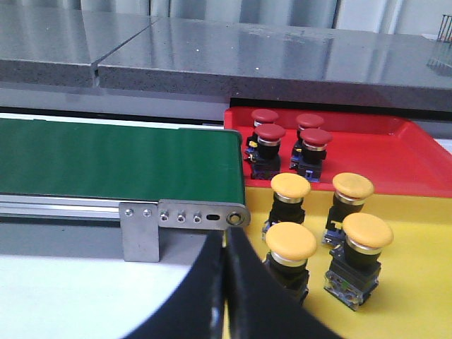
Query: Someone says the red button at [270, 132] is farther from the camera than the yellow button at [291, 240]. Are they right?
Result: yes
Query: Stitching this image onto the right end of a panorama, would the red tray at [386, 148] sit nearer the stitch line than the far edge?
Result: no
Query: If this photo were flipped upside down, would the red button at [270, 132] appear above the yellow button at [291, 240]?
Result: no
